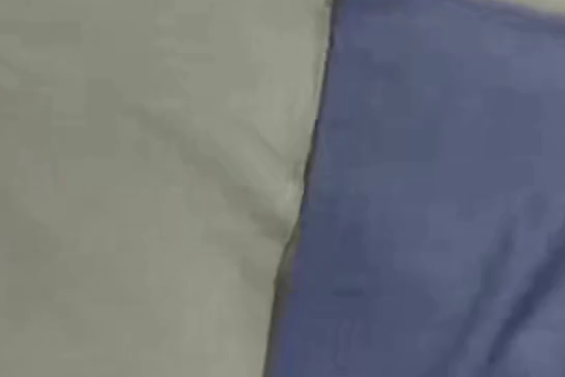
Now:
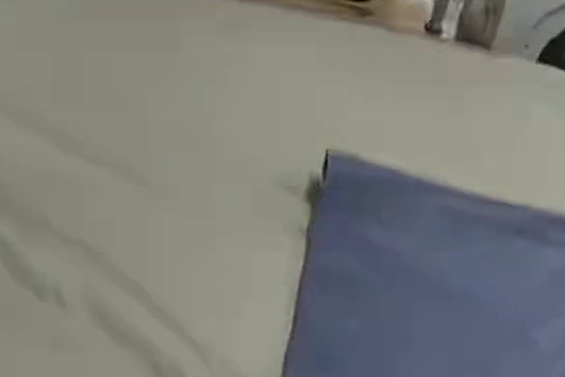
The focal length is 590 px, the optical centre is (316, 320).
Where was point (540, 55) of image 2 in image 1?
out of view
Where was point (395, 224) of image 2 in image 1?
[418, 24]
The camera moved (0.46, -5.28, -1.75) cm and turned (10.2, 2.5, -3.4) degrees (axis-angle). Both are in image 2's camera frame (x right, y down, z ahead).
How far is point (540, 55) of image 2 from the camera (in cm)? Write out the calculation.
Same point in image 1: out of view, so can't triangulate
Estimated depth ≈ 119.1 cm
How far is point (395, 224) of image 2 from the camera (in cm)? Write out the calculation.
Same point in image 1: (418, 24)
Lens distortion: too large to triangulate
Estimated depth ≈ 36.9 cm
